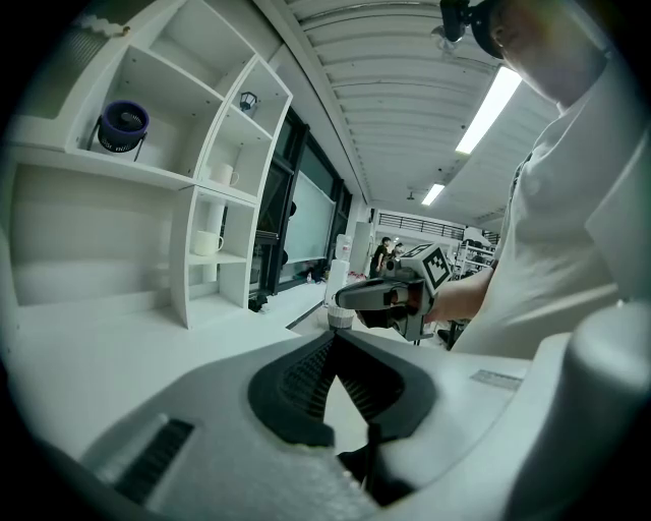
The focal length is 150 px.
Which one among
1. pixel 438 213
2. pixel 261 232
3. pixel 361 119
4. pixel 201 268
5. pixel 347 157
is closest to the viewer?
pixel 201 268

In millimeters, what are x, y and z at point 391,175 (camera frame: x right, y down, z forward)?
(1418, -1899, 3107)

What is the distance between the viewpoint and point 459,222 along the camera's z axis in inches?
148.60

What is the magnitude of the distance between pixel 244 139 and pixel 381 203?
4554 millimetres

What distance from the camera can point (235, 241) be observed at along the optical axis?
2.200 ft

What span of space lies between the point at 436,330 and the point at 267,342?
283.4 centimetres

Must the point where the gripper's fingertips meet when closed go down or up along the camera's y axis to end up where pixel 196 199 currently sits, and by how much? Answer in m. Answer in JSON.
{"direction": "up", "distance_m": 0.338}

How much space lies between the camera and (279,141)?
1557 mm

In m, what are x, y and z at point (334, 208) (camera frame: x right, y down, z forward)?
(0.122, -1.137, 3.331)

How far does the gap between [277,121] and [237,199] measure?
1.500ft

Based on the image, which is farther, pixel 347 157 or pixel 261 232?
pixel 347 157

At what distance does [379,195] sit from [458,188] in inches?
92.22

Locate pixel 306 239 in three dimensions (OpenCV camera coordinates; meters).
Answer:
(-0.366, -0.321, 2.524)

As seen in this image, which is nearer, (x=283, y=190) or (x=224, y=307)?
(x=224, y=307)

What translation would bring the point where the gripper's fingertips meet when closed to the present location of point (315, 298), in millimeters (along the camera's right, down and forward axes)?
(-216, 591, 2319)

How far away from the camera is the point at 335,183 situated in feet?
10.851

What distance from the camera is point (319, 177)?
2.618 meters

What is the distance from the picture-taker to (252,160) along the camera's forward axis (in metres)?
0.638

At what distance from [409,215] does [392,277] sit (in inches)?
196.13

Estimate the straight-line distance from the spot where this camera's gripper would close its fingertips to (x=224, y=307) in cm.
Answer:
75.1

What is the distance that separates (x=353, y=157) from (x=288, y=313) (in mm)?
2863

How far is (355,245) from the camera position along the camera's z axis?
3822 millimetres

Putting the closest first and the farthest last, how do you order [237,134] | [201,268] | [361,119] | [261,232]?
1. [237,134]
2. [201,268]
3. [261,232]
4. [361,119]

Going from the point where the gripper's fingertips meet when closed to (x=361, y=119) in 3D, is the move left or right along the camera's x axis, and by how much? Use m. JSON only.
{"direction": "right", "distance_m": 0.452}

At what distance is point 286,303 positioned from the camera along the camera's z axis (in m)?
1.737

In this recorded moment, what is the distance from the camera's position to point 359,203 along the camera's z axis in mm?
4164

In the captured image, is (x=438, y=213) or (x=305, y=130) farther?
(x=438, y=213)
